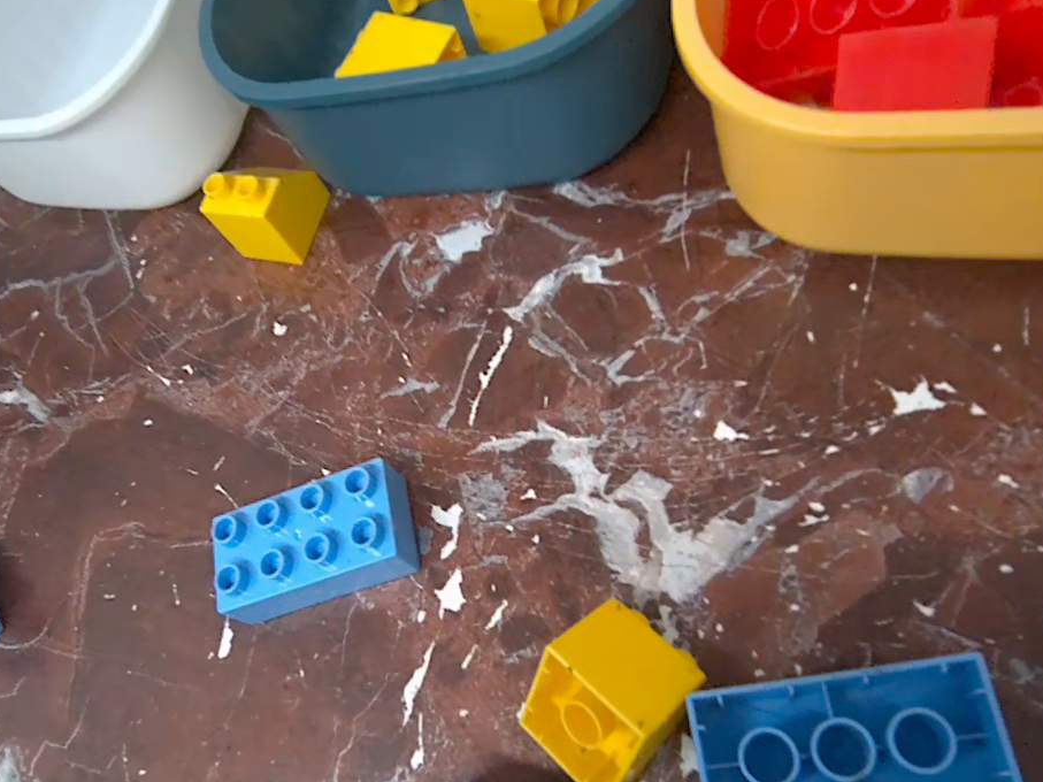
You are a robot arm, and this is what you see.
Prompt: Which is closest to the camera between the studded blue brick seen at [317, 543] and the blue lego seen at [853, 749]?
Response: the blue lego

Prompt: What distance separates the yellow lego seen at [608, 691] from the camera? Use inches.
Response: around 7.5 inches

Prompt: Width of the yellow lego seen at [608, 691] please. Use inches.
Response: around 1.3 inches

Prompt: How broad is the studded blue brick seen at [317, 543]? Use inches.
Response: around 1.4 inches

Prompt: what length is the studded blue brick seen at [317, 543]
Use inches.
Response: around 2.6 inches

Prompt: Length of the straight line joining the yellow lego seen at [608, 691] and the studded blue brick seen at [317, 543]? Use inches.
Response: around 4.0 inches

